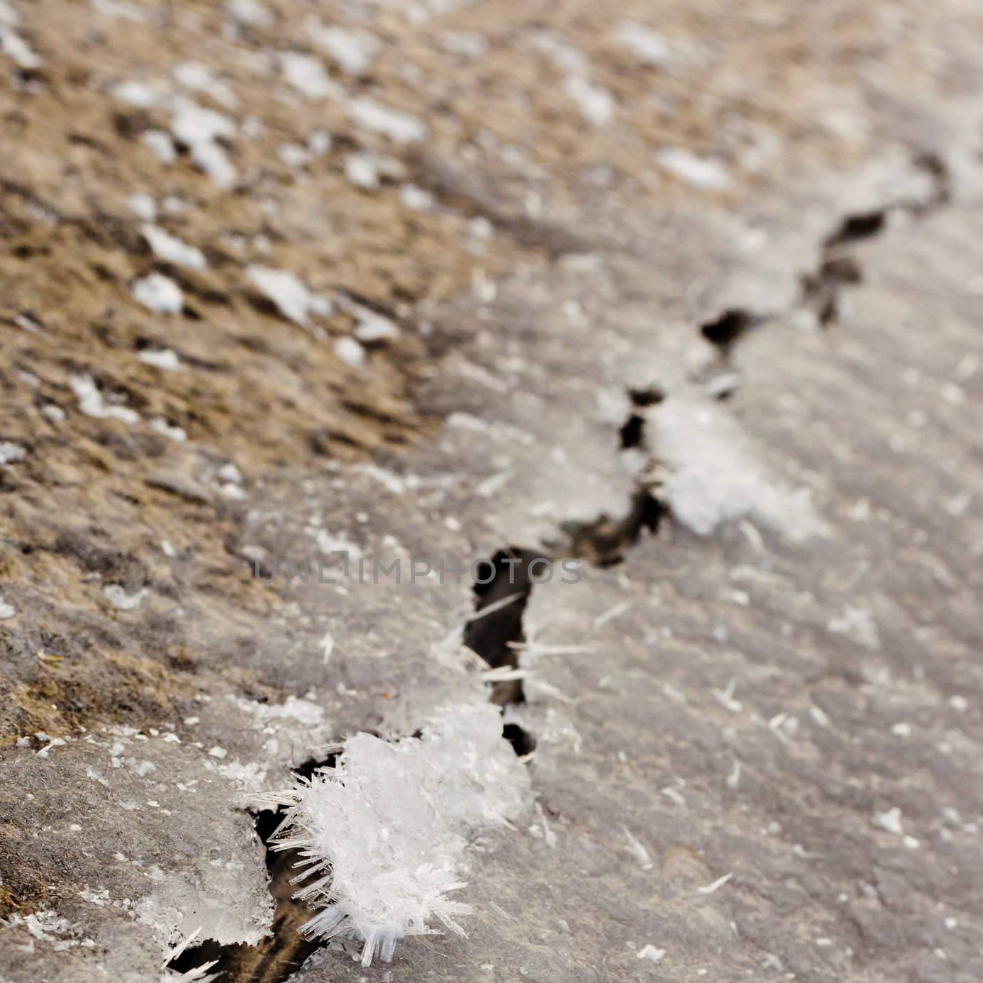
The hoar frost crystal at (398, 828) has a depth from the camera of 0.321 m.
